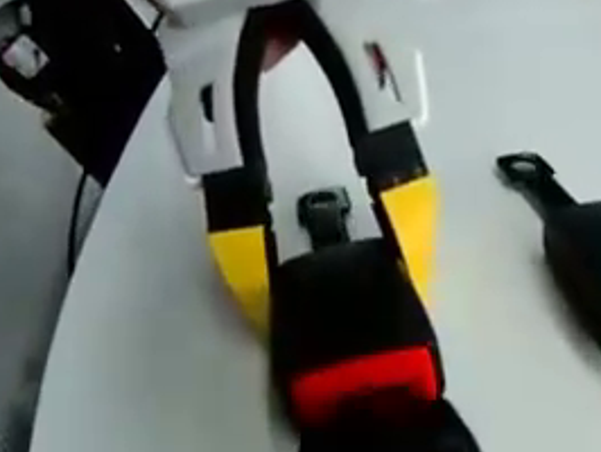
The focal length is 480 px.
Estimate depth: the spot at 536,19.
The spot at 536,19 sits about 62.9 centimetres away.

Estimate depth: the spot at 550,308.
The spot at 550,308 sits about 16.2 centimetres away.

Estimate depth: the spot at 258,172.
The spot at 258,172 sits about 17.3 centimetres away.

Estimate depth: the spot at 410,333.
The spot at 410,333 sits about 13.1 centimetres away.

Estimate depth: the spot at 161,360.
The spot at 161,360 sits about 19.1 centimetres away.

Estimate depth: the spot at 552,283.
The spot at 552,283 sits about 17.2 centimetres away.

